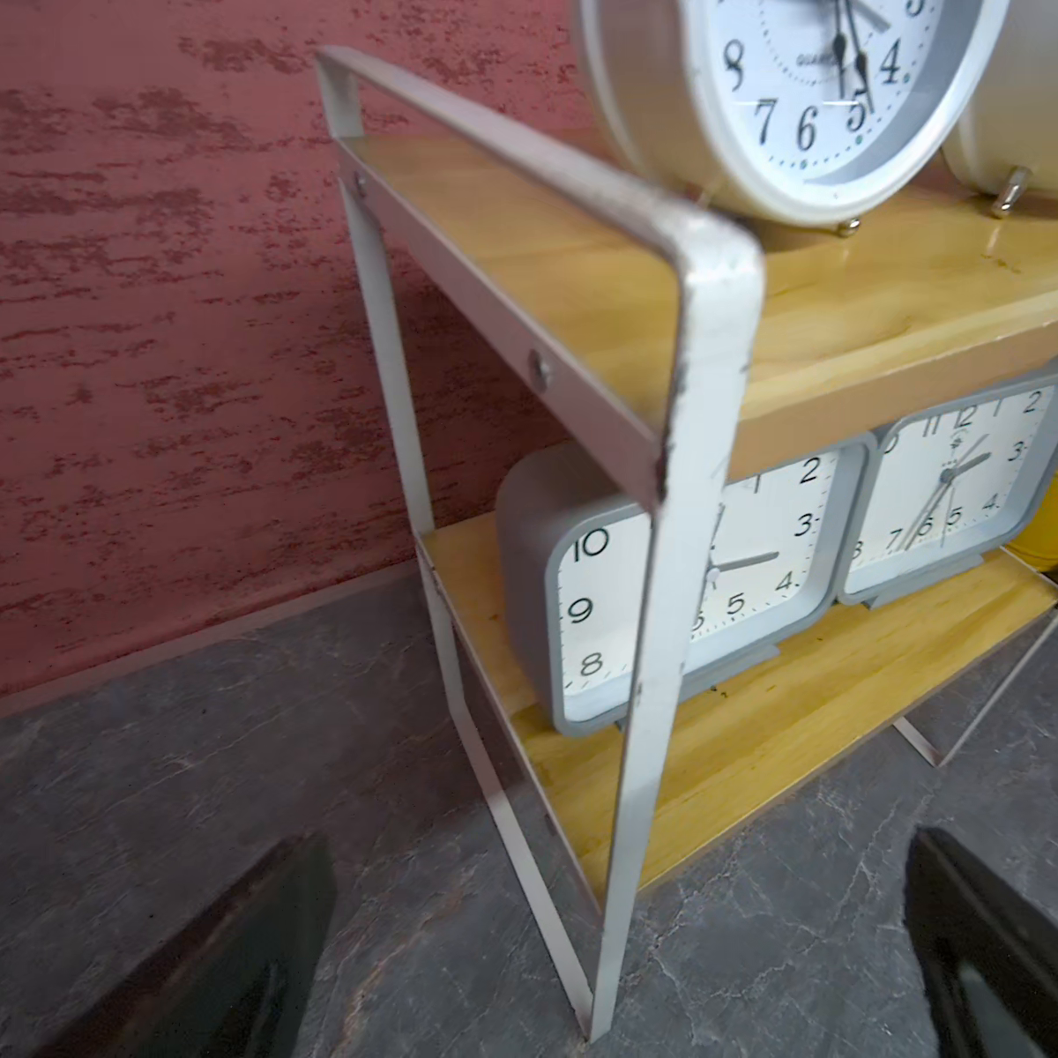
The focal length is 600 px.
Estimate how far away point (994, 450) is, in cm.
30.2
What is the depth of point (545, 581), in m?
0.184
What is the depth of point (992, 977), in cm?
7.4
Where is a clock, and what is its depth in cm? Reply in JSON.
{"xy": [786, 108], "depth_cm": 12.8}
